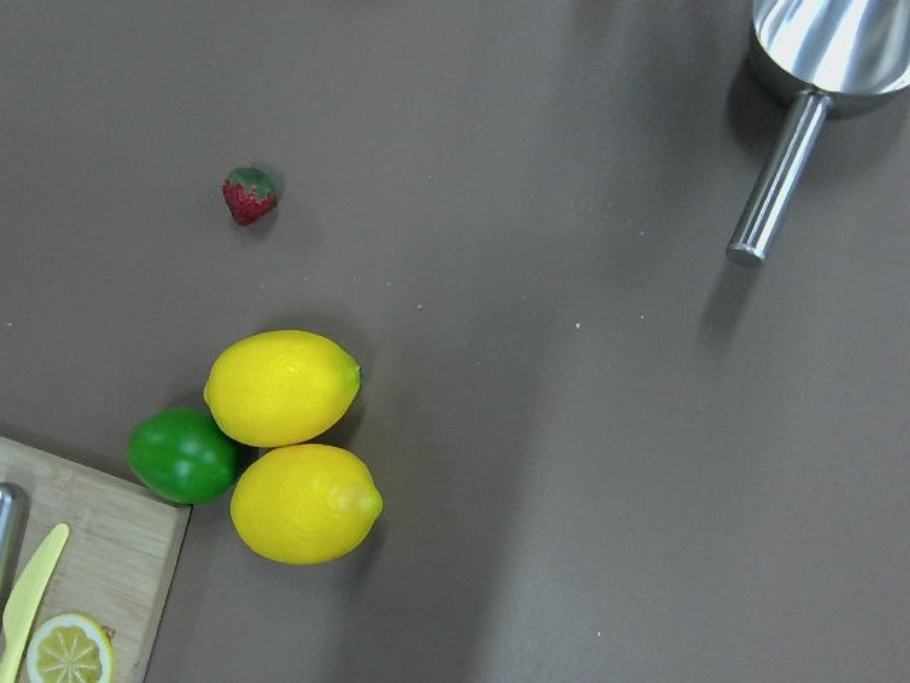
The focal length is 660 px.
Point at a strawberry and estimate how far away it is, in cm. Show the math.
Pixel: (248, 191)
Edges: (237, 169), (261, 216)
Span in the image = sqrt((261 - 237)**2 + (216 - 169)**2) = 53 px
Real span ~ 3.2 cm
Distance from the camera = focal length * real span / span in the image = 660 * 3.2 / 53 = 39.8 cm
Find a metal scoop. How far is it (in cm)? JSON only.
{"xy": [829, 56], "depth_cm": 35.5}
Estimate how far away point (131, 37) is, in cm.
46.5
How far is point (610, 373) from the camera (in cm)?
38.4
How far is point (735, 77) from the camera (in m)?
0.387
